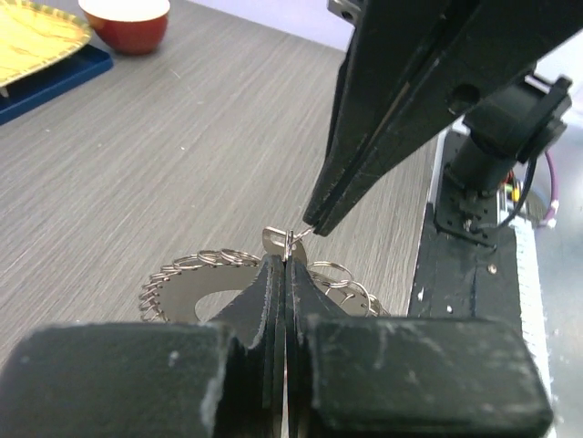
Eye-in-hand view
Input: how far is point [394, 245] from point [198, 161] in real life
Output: approx 23.6 cm
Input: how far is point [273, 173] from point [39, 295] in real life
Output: approx 25.1 cm
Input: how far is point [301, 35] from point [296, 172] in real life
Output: approx 37.9 cm
